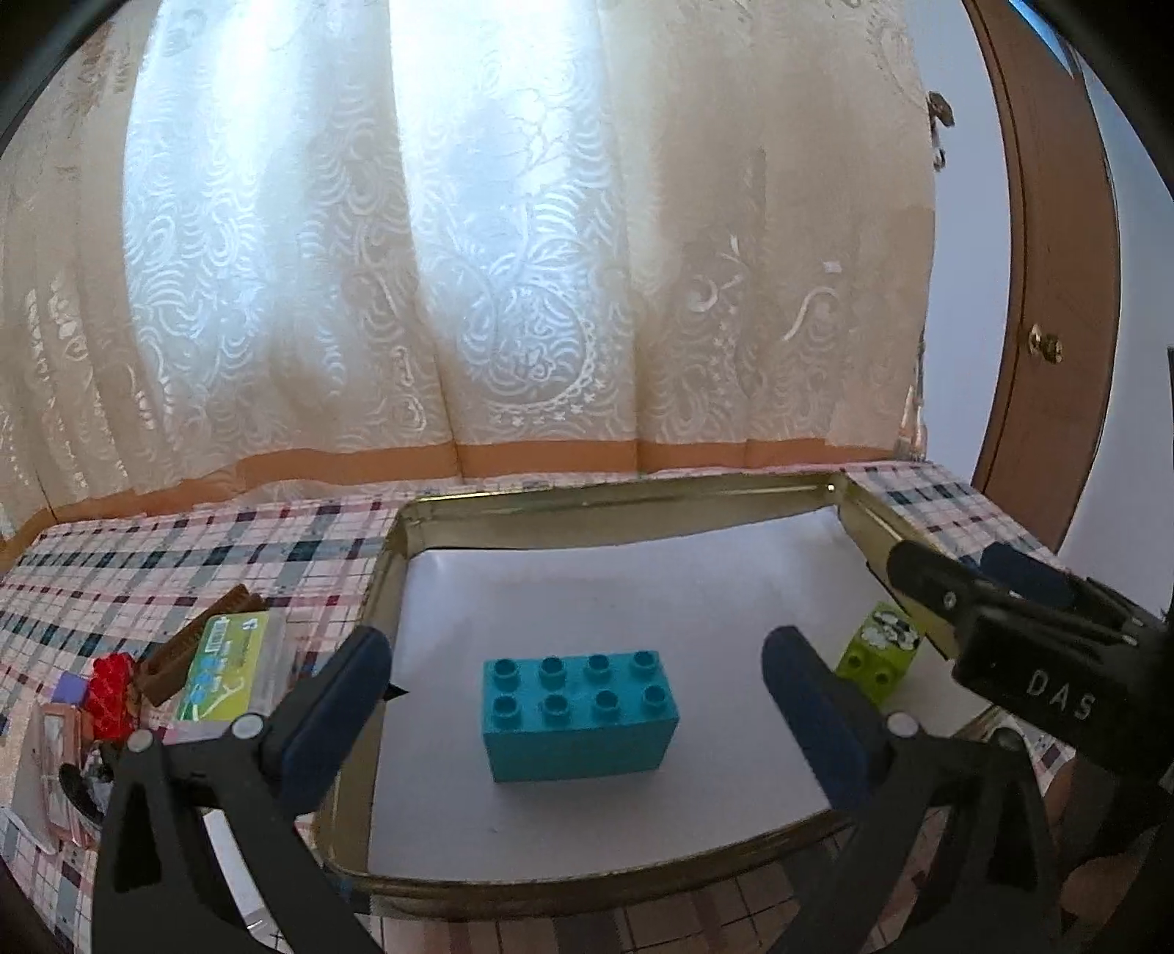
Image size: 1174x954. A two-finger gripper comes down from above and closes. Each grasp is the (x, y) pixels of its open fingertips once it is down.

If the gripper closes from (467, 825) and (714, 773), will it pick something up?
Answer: No

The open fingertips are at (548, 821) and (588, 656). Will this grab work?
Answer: Yes

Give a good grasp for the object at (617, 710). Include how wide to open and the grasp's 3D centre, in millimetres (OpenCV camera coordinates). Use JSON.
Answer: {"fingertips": [[459, 708], [690, 756]], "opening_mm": 89, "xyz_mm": [-1, 86, 148]}

